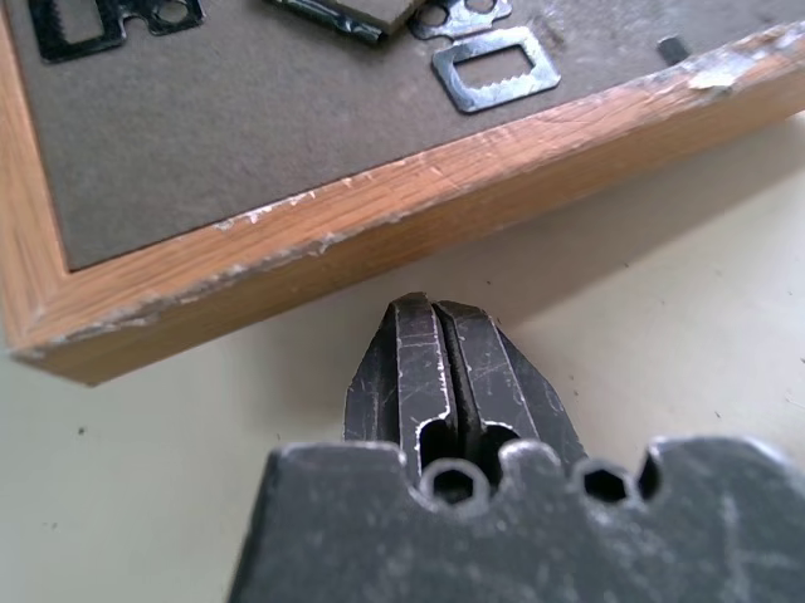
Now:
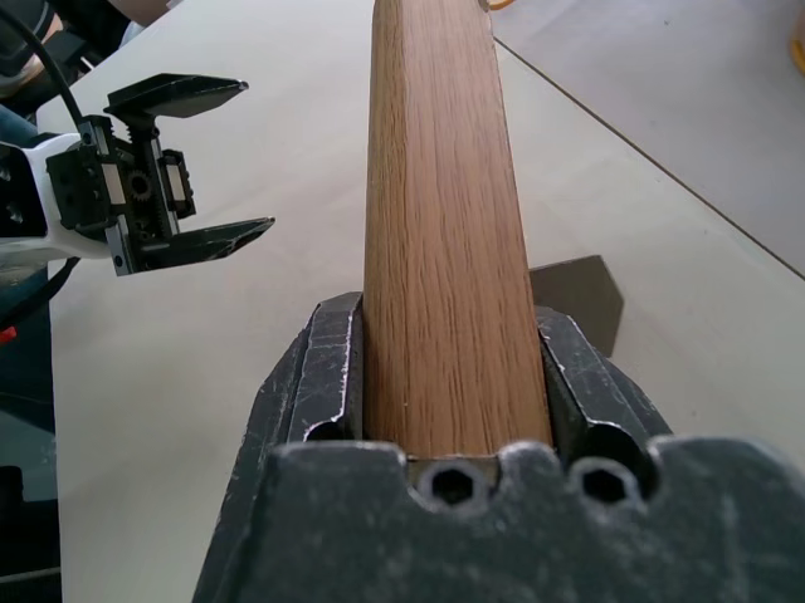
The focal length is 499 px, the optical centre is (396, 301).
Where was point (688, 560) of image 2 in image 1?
on the gripper
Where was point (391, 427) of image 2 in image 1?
on the gripper
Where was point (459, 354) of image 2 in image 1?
moved
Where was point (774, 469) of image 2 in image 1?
on the gripper
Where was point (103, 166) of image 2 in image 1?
out of view
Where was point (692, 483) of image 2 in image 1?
on the gripper
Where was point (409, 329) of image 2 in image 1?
moved
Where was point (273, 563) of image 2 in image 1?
on the gripper
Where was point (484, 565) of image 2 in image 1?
on the gripper
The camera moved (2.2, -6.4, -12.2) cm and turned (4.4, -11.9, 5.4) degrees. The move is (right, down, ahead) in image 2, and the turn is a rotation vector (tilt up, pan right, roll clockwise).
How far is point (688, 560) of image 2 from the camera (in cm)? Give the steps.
In image 1: it moves with the camera, so can't triangulate
Depth by eye ≈ 4.6 cm
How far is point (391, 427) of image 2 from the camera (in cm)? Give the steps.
In image 1: it moves with the camera, so can't triangulate
Depth by eye ≈ 7.1 cm
